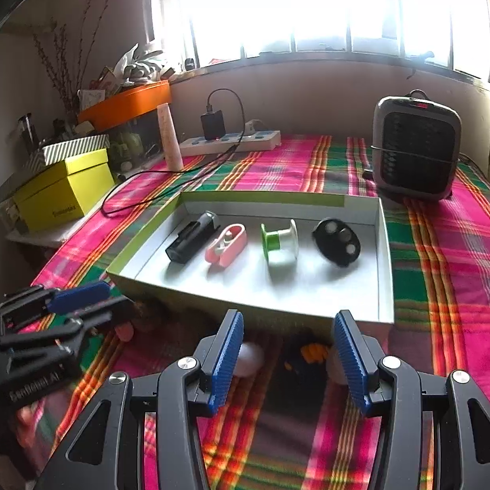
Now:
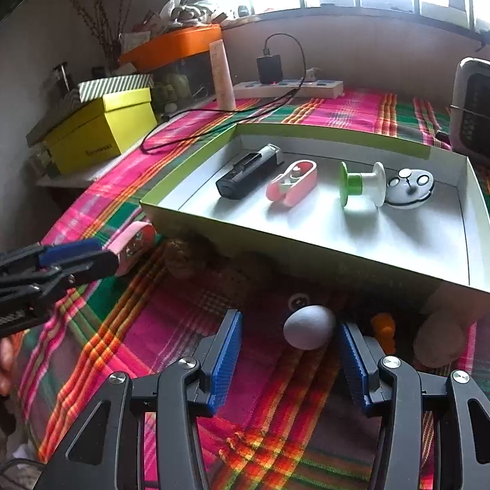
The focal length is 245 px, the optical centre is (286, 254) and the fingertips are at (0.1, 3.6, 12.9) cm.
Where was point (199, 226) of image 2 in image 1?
[152, 292]
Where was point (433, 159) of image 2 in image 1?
[348, 206]
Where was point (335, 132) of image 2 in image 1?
[262, 193]
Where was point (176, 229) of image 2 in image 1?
[135, 293]
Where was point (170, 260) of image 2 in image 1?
[135, 318]
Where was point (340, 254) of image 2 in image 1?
[257, 309]
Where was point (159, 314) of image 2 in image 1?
[131, 361]
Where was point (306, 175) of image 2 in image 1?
[236, 238]
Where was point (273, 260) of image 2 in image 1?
[210, 315]
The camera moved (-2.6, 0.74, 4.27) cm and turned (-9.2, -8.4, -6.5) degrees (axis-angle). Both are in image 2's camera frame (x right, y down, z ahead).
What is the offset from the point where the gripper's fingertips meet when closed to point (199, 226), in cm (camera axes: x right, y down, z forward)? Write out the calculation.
In image 1: (152, 292)
Lens distortion: too large to triangulate
Estimated depth ≈ 14.5 cm
Right of the camera ≈ -5.4 cm
Down from the camera ≈ -1.7 cm
From the fingertips = (right, down, depth) − fingertips = (-5.4, -1.7, 14.5) − (0.1, 3.6, 12.9) = (-5.5, -5.3, 1.6) cm
Between the fingers? no
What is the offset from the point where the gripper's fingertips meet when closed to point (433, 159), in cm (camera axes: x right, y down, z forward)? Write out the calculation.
In image 1: (348, 206)
Lens distortion: too large to triangulate
Estimated depth ≈ 17.9 cm
Right of the camera ≈ 13.3 cm
Down from the camera ≈ -8.5 cm
From the fingertips = (right, down, depth) − fingertips = (13.3, -8.5, 17.9) − (0.1, 3.6, 12.9) = (13.2, -12.1, 5.0) cm
Between the fingers? no
